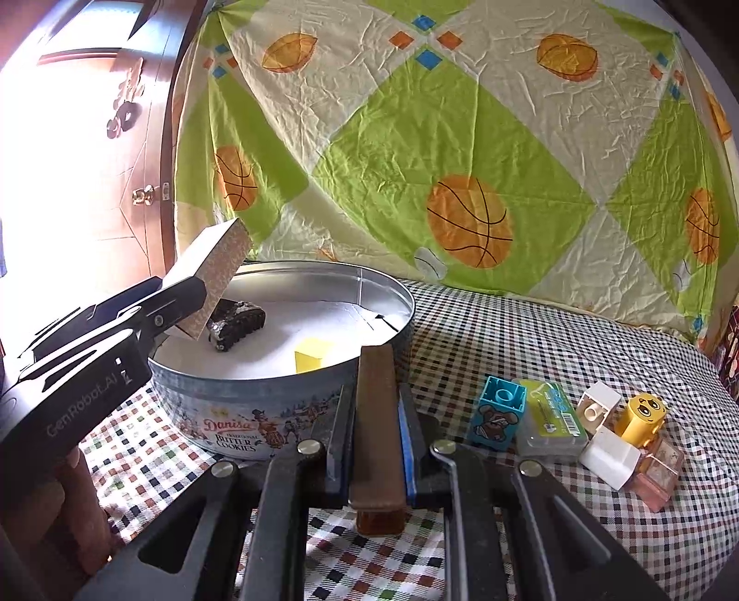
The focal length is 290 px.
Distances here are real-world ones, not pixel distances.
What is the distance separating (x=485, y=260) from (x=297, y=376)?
42.2 centimetres

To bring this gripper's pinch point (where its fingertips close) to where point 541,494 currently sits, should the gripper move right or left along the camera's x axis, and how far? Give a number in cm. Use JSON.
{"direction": "right", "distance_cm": 4.2}

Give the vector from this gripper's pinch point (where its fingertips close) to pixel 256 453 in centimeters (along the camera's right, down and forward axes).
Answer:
(-7.5, 5.0, 2.7)

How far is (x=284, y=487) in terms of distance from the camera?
2.38 inches

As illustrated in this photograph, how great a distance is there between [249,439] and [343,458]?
0.342ft

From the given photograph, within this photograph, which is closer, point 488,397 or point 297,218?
point 488,397

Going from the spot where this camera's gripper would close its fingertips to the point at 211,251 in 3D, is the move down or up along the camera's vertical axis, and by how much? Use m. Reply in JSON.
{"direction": "up", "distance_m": 0.075}

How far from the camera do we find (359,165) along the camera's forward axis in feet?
1.510

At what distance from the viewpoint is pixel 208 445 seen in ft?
0.507

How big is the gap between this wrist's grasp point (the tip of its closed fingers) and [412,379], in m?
0.133

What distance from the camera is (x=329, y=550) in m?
0.106

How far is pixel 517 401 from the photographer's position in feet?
0.582

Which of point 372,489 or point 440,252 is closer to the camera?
point 372,489

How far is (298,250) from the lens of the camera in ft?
1.922

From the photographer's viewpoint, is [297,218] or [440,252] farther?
[297,218]

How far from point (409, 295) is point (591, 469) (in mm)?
220

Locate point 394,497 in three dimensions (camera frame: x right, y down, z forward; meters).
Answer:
(0.006, 0.051, 0.070)

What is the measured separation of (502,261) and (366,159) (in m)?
0.301

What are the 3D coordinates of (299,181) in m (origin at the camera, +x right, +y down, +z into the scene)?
(-0.152, -0.283, 0.526)

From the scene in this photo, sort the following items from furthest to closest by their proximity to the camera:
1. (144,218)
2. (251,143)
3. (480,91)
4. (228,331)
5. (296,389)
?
1. (144,218)
2. (251,143)
3. (480,91)
4. (228,331)
5. (296,389)

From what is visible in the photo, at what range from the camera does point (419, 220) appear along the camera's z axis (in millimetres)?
473

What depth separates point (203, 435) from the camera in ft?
0.493

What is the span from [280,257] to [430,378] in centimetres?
46.1

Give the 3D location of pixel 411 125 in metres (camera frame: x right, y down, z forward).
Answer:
(0.067, -0.331, 0.403)

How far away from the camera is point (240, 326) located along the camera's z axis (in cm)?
27.5

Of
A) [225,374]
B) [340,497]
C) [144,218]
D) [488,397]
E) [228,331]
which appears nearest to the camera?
[340,497]

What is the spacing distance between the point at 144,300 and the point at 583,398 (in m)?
0.308
